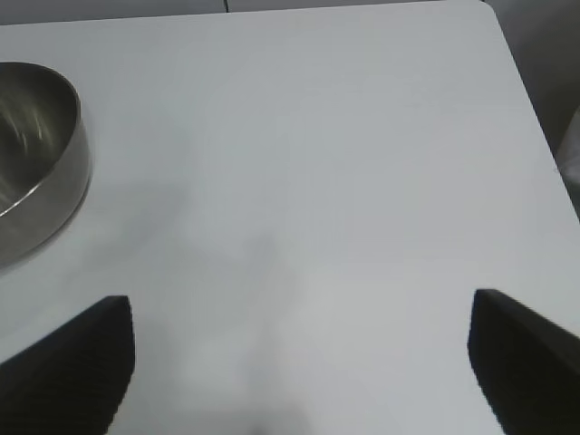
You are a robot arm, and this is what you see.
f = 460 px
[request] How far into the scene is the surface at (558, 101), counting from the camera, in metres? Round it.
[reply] ~0.74 m
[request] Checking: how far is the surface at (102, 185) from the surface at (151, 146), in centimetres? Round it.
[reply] ~6 cm
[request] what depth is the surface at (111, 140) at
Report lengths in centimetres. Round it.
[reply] ~47 cm
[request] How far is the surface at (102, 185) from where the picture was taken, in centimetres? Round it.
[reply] ~44 cm
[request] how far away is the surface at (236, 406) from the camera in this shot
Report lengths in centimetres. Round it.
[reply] ~31 cm
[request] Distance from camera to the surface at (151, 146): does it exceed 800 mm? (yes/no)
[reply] no
